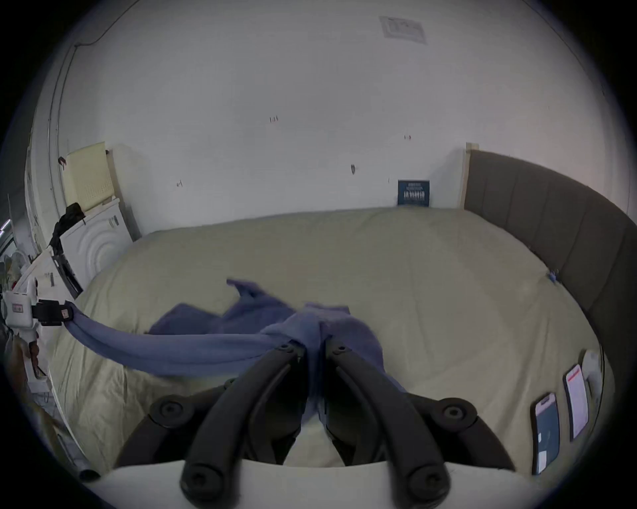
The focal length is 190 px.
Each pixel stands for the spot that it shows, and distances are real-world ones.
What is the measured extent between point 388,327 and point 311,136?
0.803 metres

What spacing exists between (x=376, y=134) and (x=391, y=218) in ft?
1.329

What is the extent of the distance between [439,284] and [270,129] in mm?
878

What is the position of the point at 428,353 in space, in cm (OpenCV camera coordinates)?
(16.8, 15.2, 23.2)

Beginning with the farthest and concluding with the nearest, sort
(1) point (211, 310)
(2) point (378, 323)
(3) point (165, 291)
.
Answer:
(3) point (165, 291)
(1) point (211, 310)
(2) point (378, 323)

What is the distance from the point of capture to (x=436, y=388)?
183 millimetres

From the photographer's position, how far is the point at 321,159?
2.594 feet

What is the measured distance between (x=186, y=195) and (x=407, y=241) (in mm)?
1140

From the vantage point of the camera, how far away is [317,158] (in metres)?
0.790

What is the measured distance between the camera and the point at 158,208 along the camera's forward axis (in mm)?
930

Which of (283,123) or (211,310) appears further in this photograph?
(283,123)

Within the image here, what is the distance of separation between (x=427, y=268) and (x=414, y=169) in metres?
0.618

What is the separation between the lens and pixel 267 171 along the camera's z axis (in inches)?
32.49

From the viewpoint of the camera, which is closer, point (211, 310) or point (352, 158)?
point (211, 310)

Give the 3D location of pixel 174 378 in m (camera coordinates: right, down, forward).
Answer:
(-0.243, 0.208, 0.208)

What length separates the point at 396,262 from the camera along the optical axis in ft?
1.439

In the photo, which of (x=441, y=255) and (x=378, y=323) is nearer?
(x=378, y=323)

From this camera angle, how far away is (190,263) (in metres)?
0.550

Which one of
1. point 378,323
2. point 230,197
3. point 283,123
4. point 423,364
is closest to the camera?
point 423,364

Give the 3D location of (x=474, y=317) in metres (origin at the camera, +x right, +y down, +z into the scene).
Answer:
(0.289, 0.117, 0.257)

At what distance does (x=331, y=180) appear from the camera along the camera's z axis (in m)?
0.840

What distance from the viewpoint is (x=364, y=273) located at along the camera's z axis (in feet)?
1.375

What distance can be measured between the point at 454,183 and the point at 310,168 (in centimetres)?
75.7
